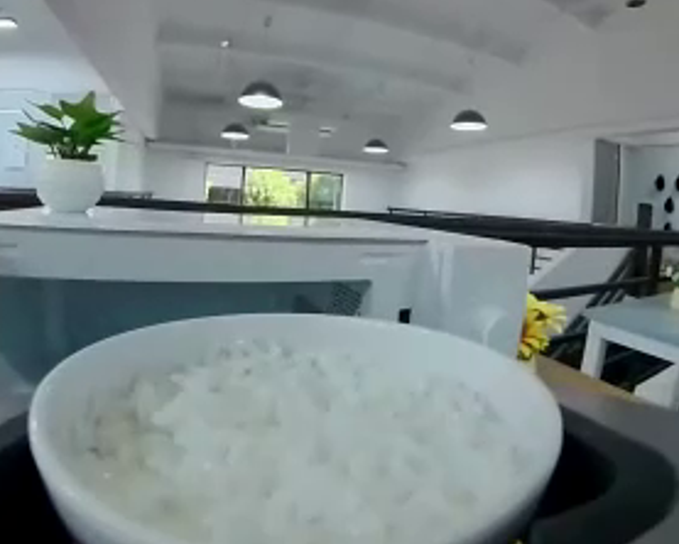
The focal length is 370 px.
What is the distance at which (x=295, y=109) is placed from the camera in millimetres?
5774

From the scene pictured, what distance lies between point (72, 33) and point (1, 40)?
2636 millimetres

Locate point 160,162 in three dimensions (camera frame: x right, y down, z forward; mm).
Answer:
(-2900, -1736, 5378)

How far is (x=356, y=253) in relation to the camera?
0.275 metres

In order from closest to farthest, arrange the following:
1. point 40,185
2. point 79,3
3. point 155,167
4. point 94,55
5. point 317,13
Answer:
point 40,185 → point 79,3 → point 94,55 → point 317,13 → point 155,167

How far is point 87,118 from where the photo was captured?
240mm

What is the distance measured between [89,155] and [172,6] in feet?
15.276

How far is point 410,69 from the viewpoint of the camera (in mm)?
5090

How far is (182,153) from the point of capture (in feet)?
17.990

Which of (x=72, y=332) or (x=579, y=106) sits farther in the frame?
(x=579, y=106)

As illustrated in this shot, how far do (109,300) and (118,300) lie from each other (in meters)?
0.013

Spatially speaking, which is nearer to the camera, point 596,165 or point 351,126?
point 596,165

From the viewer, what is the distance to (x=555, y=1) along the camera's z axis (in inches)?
135.43

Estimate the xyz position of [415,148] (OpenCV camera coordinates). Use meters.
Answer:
(1.344, -2.108, 6.127)

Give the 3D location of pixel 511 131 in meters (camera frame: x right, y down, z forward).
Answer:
(2.653, -2.066, 5.172)

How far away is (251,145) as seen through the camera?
5.930 m

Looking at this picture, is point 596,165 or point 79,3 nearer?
point 79,3

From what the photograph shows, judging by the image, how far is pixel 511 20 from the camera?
12.957ft

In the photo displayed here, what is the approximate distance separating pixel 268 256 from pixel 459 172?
6.391 meters

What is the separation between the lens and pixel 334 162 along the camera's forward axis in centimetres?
623.7

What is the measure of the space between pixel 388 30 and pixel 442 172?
106.46 inches

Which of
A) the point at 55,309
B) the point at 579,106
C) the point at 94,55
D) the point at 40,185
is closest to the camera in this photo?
the point at 40,185

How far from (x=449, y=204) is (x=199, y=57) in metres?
4.648
